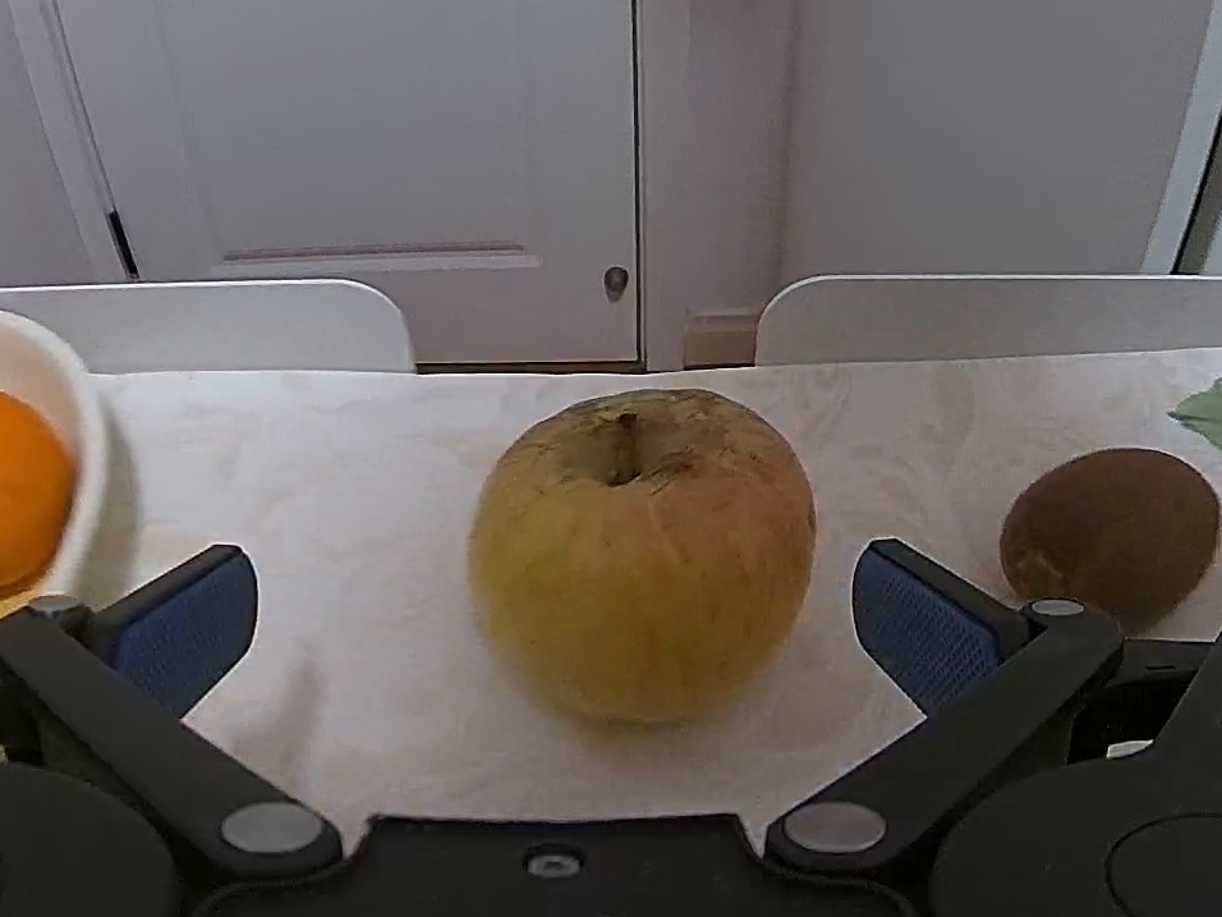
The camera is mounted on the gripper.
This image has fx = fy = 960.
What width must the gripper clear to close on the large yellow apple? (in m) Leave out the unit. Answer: 0.069
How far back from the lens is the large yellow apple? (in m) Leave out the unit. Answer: 0.172
